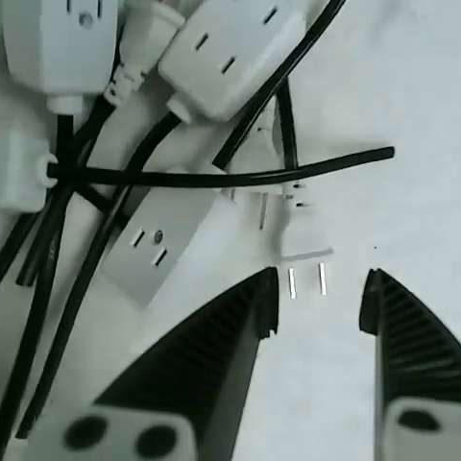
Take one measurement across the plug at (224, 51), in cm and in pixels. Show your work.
Actual size ≈ 3.3 cm
Opposite edges: (188, 20), (262, 83)
Size in pixels = √((262 - 188)² + (83 - 20)²) = 97 px
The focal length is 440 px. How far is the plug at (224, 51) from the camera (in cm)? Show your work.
Depth = focal length × actual size / size in pixels = 440 × 3.3 / 97 = 15.0 cm
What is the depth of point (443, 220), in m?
0.187
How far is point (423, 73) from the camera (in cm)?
17.8
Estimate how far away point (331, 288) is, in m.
0.185
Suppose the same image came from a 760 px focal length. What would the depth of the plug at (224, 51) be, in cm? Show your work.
Depth = focal length × actual size / size in pixels = 760 × 3.3 / 97 = 25.9 cm
